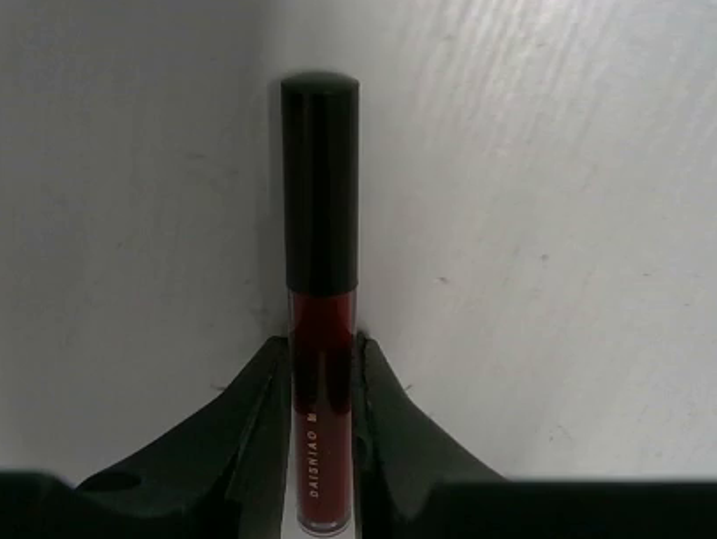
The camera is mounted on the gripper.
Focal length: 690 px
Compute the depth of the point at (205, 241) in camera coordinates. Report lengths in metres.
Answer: It's roughly 0.14 metres from the lens.
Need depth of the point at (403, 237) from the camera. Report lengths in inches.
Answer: 5 inches from the camera.
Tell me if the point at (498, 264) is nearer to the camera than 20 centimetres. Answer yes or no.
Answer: yes
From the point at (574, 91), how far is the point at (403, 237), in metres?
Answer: I'd say 0.04 metres.
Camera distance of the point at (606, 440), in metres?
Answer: 0.16 metres from the camera.
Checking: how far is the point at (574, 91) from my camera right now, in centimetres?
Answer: About 12 centimetres.
